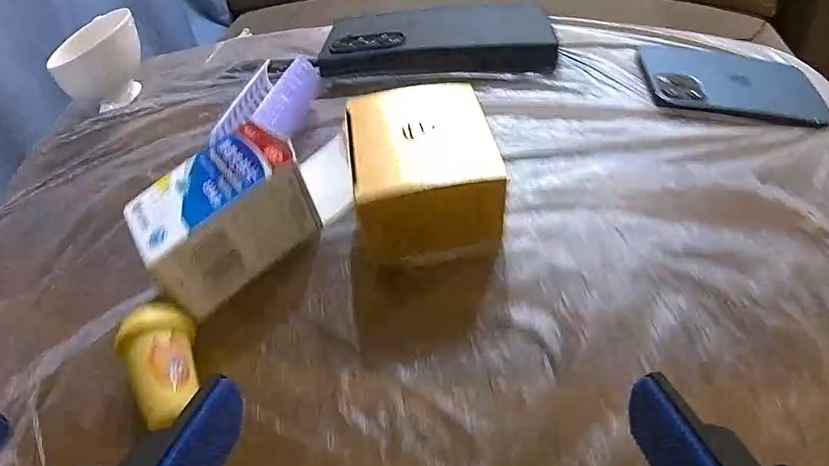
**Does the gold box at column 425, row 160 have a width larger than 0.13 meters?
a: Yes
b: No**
b

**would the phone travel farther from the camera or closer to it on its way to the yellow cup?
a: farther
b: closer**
b

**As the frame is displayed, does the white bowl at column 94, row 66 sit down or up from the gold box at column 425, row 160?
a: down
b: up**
b

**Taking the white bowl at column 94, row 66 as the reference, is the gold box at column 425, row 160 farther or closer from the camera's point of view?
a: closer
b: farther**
a

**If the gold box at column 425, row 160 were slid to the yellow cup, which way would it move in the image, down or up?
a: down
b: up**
a

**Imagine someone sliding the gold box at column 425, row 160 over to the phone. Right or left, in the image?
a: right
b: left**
a

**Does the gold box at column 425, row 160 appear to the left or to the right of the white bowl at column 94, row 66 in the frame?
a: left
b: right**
b

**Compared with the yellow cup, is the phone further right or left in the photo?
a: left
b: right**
b

